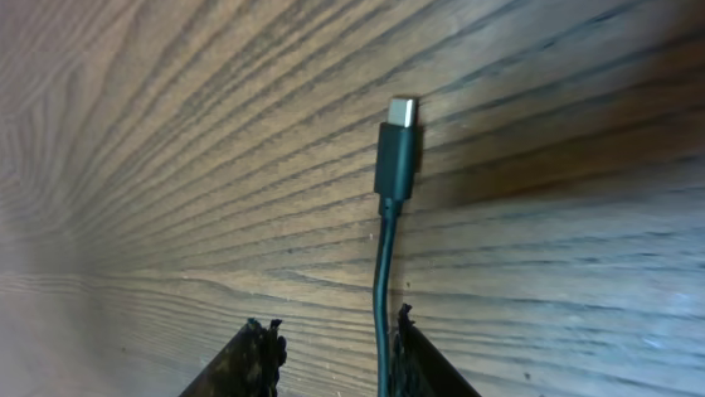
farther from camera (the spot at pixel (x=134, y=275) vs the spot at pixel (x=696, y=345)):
The spot at pixel (x=134, y=275).
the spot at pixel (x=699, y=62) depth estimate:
79 millimeters.
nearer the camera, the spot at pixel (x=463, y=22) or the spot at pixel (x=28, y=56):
The spot at pixel (x=463, y=22).
